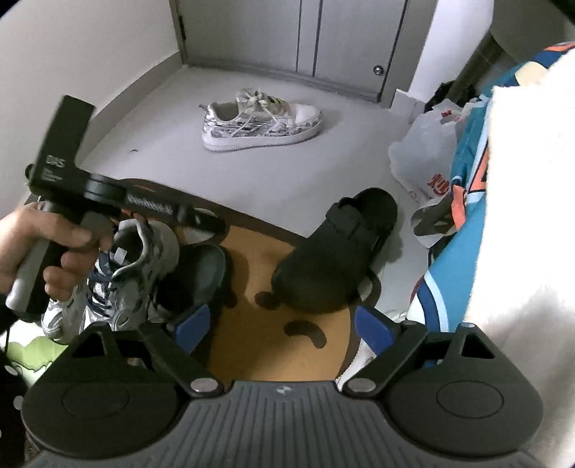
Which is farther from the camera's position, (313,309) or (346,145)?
(346,145)

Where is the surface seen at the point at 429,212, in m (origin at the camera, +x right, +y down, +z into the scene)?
(0.278, -0.057, 0.451)

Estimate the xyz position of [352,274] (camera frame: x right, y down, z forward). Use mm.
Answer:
(104, 48, 395)

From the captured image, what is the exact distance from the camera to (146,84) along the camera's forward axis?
26.63 inches

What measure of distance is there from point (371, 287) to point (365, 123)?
0.450 metres

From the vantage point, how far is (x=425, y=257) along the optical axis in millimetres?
472

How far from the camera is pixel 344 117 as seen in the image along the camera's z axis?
2.121 ft

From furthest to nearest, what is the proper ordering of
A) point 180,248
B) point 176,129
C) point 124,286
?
1. point 176,129
2. point 180,248
3. point 124,286

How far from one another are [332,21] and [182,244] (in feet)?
2.197

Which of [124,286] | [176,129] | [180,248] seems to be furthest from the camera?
[176,129]

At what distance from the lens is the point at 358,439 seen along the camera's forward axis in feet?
0.130

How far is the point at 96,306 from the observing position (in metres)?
0.316

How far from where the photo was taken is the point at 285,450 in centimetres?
3.8

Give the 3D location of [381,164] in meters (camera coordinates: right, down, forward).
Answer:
(0.228, -0.182, 0.572)

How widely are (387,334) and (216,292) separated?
0.341m

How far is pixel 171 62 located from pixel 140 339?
3.276 ft

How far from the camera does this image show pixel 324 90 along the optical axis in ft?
2.314

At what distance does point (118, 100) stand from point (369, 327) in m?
0.865

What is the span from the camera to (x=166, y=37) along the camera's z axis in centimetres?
64.2

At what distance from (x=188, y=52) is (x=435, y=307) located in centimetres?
104.7

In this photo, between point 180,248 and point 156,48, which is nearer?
point 180,248

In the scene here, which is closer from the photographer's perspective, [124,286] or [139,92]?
[124,286]

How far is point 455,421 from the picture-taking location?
3.8cm
